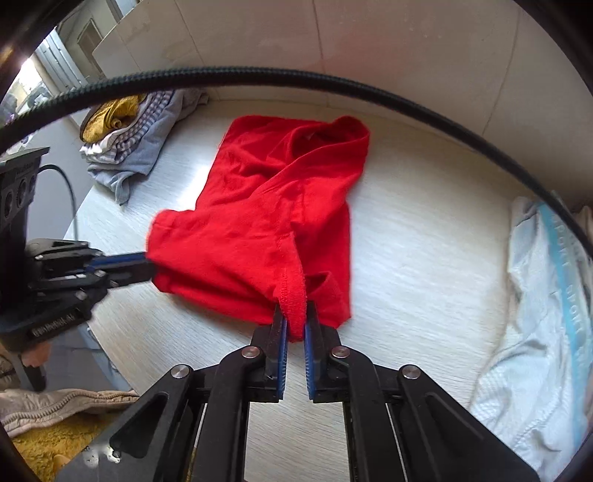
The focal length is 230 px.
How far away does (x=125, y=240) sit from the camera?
0.228 m

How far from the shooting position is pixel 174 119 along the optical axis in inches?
10.33

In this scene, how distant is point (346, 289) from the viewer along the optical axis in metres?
0.159

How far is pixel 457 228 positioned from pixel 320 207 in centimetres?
12.3

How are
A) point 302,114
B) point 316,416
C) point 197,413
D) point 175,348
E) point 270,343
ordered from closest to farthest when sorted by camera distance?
point 197,413, point 270,343, point 316,416, point 175,348, point 302,114

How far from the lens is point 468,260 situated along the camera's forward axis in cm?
15.0

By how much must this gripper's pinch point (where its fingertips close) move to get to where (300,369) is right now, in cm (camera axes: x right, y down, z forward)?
(0.3, 4.9, 2.1)

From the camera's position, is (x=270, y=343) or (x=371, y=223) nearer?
(x=270, y=343)

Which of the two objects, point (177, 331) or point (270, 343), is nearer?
point (270, 343)

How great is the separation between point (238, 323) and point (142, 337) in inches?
4.47

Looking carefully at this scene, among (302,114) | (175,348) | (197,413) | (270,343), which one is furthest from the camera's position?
(302,114)

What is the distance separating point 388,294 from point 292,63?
0.262m

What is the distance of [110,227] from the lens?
0.245 m

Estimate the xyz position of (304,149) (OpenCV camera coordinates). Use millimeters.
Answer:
(9, -95, 198)

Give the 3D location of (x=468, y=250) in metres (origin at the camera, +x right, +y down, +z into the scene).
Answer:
(0.147, -0.001, 0.153)

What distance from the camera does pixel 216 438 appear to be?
40 millimetres

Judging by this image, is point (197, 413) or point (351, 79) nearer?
point (197, 413)

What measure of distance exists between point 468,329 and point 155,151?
1.329 feet

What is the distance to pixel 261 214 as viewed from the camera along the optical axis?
0.151 metres

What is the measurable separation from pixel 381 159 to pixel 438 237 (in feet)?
0.295

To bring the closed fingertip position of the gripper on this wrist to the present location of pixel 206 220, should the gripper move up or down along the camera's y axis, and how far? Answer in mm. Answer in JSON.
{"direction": "up", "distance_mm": 60}

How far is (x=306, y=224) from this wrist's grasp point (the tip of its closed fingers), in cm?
5.8

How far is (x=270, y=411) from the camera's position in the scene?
0.142m

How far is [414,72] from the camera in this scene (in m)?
0.141

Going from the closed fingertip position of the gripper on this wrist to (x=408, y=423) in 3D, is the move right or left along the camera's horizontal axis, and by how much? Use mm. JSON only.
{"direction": "right", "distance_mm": 33}

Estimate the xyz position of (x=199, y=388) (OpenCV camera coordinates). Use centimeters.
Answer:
(-3.3, 4.7, 6.3)

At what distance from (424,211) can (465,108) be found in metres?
0.118
